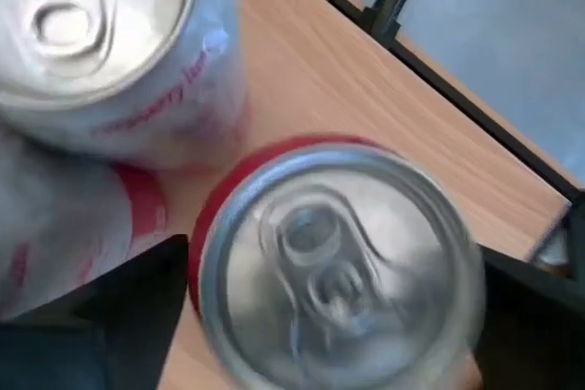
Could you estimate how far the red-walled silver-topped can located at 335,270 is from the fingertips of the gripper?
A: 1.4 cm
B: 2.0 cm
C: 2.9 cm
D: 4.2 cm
D
